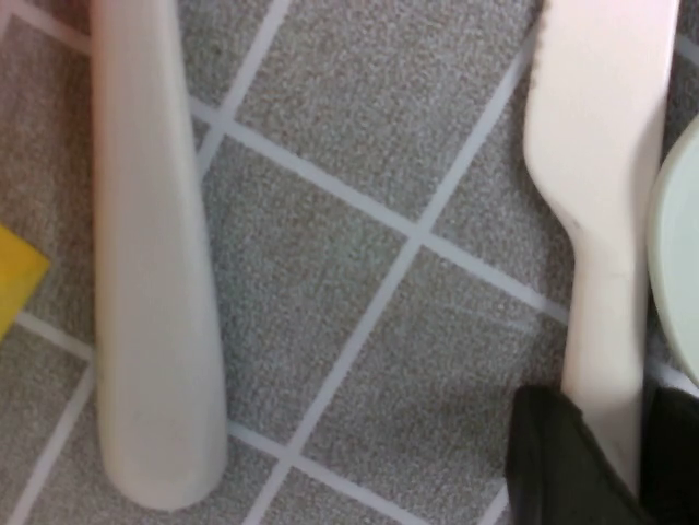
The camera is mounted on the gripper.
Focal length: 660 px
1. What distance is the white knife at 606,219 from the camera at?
11.4 centimeters
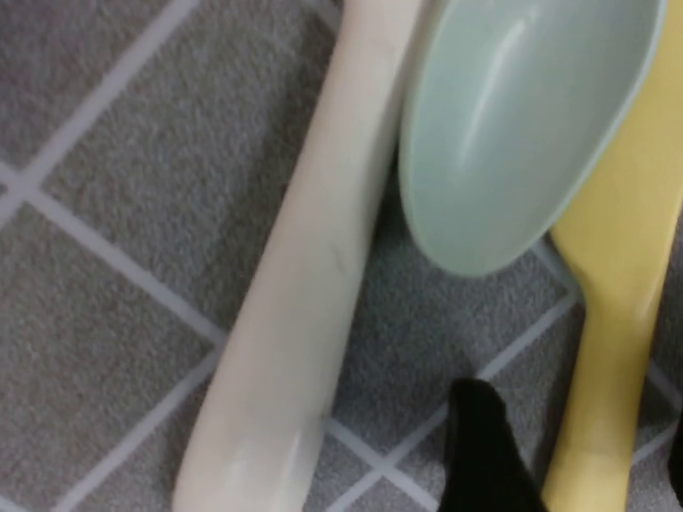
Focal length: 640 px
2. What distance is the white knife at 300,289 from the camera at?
10.2 centimeters
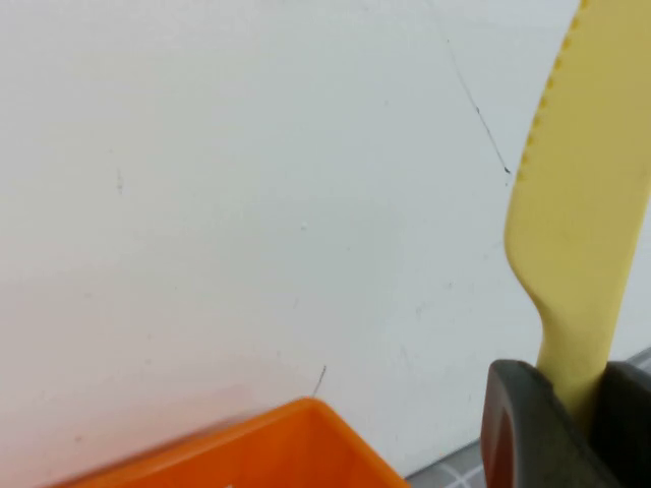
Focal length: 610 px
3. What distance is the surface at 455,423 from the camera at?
43.2 centimeters
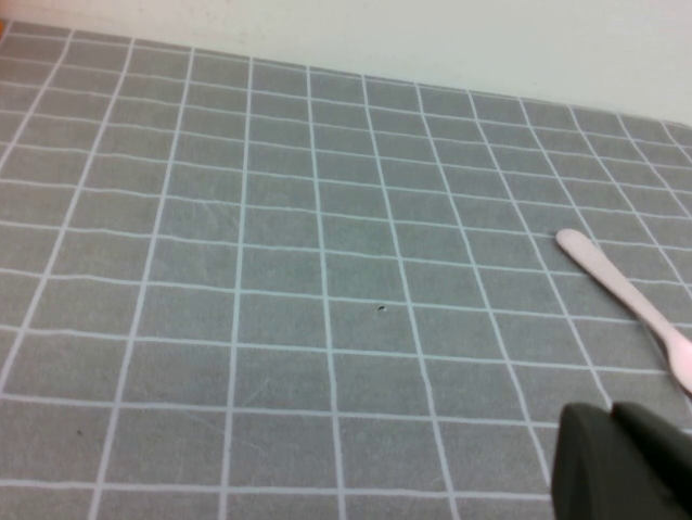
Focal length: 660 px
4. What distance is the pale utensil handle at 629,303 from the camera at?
40.4 centimeters
